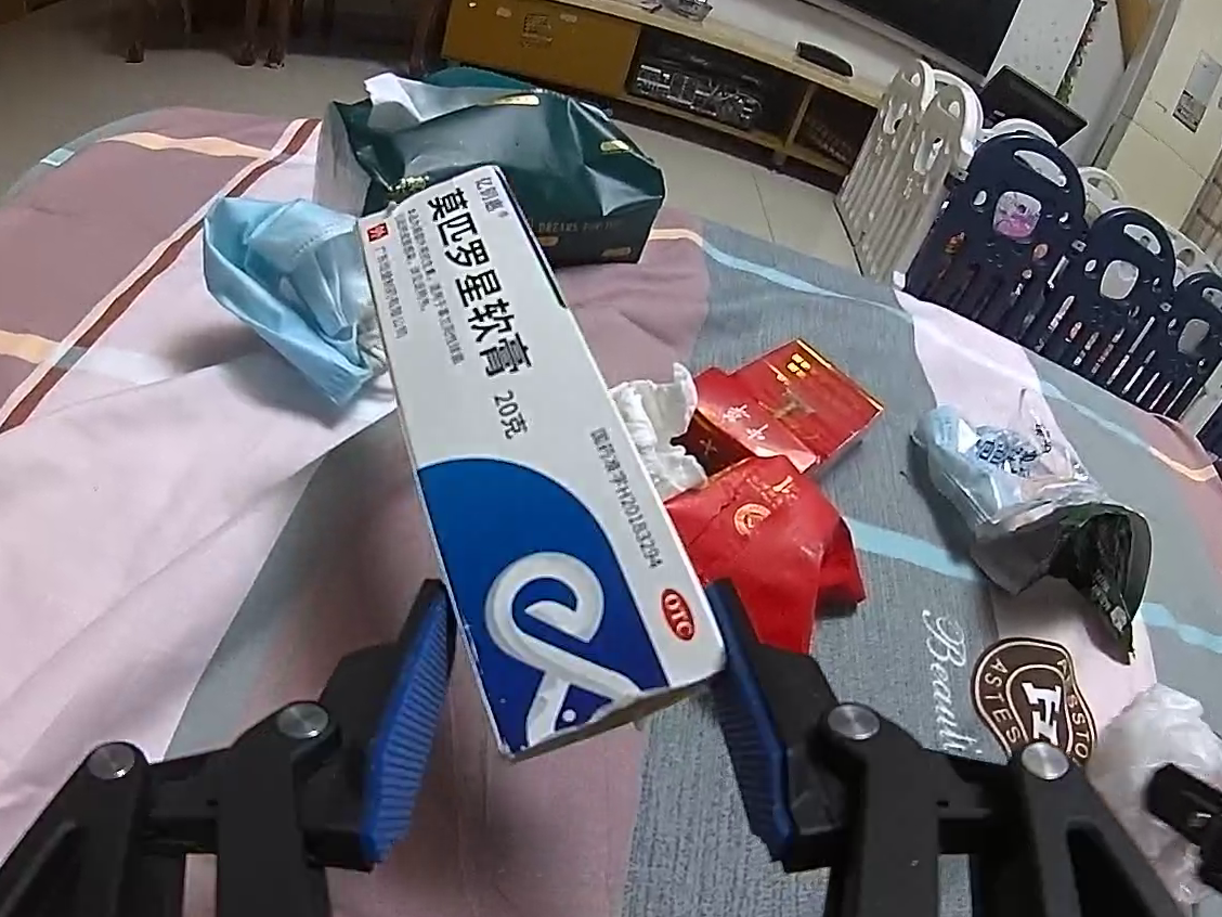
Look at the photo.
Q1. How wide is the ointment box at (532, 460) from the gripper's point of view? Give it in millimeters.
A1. Approx. 39 mm

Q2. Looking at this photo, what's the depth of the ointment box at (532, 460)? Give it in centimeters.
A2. Approx. 11.7 cm

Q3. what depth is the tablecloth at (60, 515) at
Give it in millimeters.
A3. Approx. 165 mm

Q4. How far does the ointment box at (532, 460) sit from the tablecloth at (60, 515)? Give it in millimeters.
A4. Approx. 166 mm

